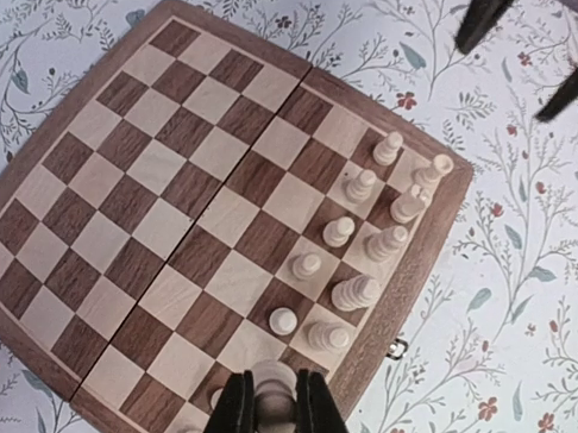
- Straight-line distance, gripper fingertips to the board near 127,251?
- Around 17.0 centimeters
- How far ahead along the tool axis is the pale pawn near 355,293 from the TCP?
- Around 11.5 centimeters
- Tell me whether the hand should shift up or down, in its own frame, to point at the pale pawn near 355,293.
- Down
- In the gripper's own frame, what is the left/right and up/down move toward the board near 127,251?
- Left by 9.1 centimeters; down by 5.3 centimeters
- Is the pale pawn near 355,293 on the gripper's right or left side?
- Right
